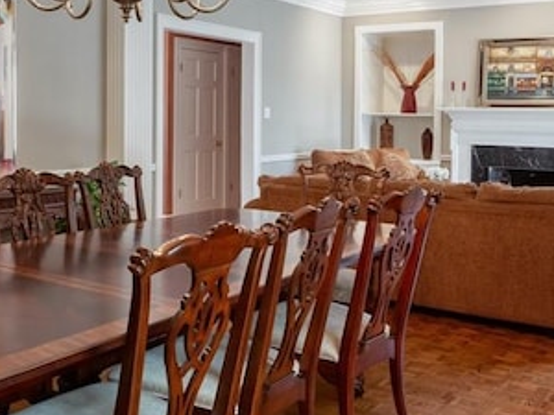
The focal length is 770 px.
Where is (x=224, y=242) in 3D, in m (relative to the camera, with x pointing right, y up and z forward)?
(-0.11, -0.07, 1.57)

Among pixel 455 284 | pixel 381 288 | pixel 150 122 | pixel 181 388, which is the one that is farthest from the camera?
pixel 150 122

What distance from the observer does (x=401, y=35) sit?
28.3ft

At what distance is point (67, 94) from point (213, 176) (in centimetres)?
278

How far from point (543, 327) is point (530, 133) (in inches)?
138

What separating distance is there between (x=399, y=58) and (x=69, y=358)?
7.63m

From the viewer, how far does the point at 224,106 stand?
7.54 meters

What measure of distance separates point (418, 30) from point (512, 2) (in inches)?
38.1

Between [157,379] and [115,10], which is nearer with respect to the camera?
[157,379]

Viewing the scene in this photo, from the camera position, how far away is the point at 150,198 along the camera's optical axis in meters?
5.74

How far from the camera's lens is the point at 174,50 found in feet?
22.5

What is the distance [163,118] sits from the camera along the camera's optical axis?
626 centimetres

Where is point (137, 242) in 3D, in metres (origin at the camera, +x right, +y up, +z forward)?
(-0.52, -0.13, 2.82)

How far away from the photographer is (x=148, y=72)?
5.47m

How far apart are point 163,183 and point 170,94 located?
2.64 ft

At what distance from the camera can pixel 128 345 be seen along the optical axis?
1.46m

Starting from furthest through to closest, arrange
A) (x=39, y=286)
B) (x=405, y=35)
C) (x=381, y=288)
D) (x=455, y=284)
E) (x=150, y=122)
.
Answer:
1. (x=405, y=35)
2. (x=150, y=122)
3. (x=455, y=284)
4. (x=381, y=288)
5. (x=39, y=286)

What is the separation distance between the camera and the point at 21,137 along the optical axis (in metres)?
4.58

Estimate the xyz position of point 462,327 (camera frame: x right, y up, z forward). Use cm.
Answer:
(102, -67, 448)

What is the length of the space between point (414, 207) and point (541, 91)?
5.55 m

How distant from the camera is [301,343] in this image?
2504mm

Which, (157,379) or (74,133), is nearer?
(157,379)

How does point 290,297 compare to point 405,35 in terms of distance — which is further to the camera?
point 405,35
